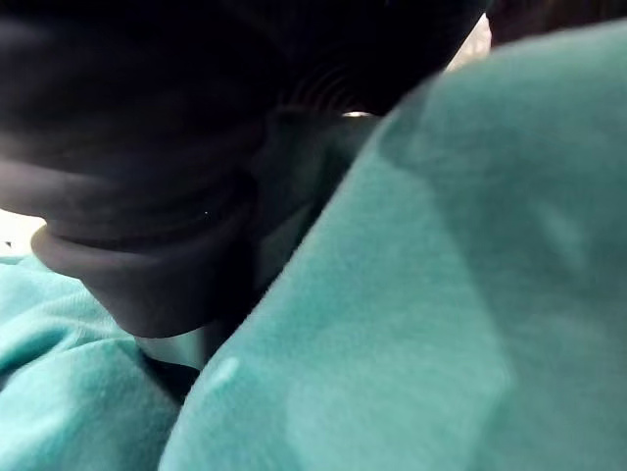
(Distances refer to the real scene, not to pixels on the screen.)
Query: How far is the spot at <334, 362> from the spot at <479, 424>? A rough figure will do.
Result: around 2 cm
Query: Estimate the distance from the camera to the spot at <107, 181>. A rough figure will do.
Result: around 6 cm
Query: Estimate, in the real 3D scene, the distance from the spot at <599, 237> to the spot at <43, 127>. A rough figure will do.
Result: around 11 cm
